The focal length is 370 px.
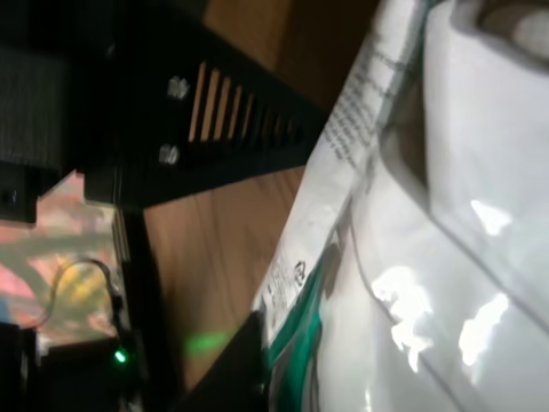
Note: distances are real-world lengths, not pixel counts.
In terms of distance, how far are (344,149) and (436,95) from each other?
0.123 ft

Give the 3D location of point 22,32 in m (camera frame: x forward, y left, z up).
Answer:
(0.081, 0.053, 0.036)

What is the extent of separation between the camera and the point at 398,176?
0.404 feet

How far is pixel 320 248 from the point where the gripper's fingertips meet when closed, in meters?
0.050

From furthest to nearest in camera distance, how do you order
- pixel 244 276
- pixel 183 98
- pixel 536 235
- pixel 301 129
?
pixel 244 276, pixel 301 129, pixel 183 98, pixel 536 235

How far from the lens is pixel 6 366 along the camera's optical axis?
281mm

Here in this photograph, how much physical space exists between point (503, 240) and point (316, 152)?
0.244 feet

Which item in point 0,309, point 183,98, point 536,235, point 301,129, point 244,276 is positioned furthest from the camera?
point 0,309

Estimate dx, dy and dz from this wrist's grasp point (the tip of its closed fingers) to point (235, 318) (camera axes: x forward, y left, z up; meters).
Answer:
(0.131, 0.030, -0.033)

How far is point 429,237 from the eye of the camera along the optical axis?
0.113 metres

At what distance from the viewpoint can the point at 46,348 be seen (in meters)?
0.318

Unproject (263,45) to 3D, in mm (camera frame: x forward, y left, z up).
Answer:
(208, 6, 90)

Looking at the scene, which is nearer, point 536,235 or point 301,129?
point 536,235

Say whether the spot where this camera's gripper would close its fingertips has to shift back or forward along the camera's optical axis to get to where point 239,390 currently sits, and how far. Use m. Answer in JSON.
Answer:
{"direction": "back", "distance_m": 0.035}

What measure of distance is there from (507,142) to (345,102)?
6.3 cm

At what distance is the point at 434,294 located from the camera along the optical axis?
0.361 ft

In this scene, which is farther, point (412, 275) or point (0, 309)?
point (0, 309)

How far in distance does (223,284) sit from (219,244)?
26 millimetres

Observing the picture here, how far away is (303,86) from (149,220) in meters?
0.284

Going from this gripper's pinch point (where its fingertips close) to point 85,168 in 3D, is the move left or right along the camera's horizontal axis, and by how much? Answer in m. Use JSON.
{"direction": "left", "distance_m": 0.064}

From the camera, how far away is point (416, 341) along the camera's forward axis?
0.114m

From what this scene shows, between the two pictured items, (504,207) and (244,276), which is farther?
(244,276)

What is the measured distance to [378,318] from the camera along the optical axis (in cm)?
12.5

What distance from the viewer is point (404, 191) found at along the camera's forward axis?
0.121 metres

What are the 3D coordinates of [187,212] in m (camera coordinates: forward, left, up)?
(0.305, 0.070, -0.005)

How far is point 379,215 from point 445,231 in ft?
0.084

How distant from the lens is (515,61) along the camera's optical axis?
0.091 metres
